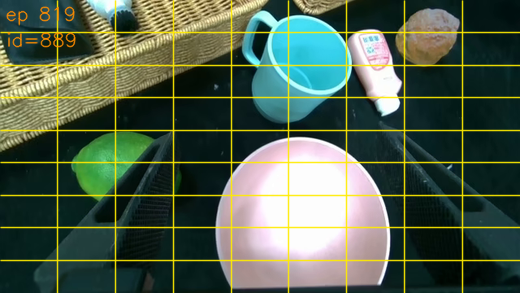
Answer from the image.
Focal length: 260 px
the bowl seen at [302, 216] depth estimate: 27 centimeters
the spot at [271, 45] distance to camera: 22 centimeters
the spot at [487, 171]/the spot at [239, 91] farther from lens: The spot at [487, 171]
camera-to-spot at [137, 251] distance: 8 centimeters
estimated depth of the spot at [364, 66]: 34 centimeters
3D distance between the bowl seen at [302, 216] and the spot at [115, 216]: 22 centimeters
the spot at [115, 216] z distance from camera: 8 centimeters
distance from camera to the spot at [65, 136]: 25 centimeters
